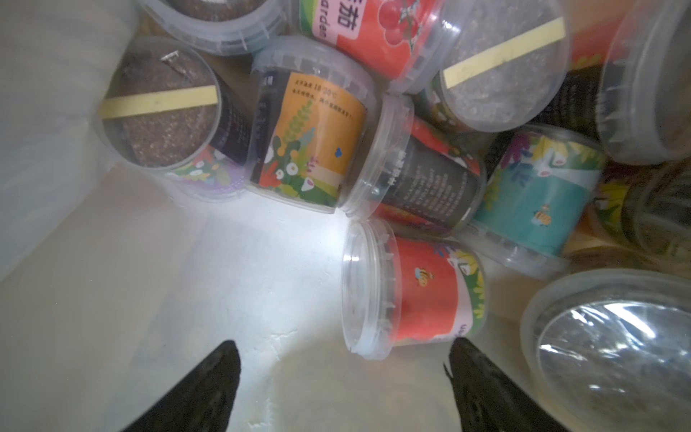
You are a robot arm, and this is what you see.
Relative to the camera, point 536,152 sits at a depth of 13 centimetres.
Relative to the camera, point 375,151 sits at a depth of 12 centimetres.
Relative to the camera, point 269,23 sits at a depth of 11 centimetres.
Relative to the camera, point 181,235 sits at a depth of 18 centimetres.
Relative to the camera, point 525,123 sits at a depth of 13 centimetres.
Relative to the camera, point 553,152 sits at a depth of 12 centimetres.
